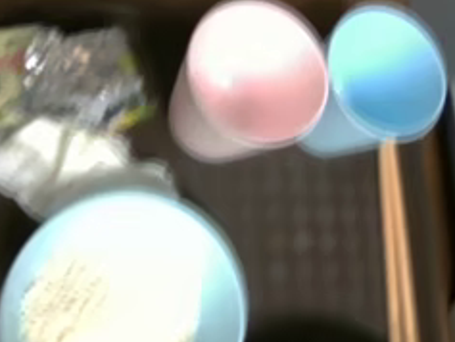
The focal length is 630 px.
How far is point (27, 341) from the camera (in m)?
0.308
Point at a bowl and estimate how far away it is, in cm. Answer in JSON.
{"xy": [123, 223], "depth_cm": 32.2}
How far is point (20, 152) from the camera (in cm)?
31.8
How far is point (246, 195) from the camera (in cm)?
38.7
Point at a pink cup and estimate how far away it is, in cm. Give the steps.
Position in the image: (246, 106)
Opposite edges: (179, 78), (325, 78)
Apparent span = 325 - 179 = 146 px
True span ≈ 7.7 cm
Depth = focal length · true span / apparent span = 630 · 7.7 / 146 = 33.2 cm
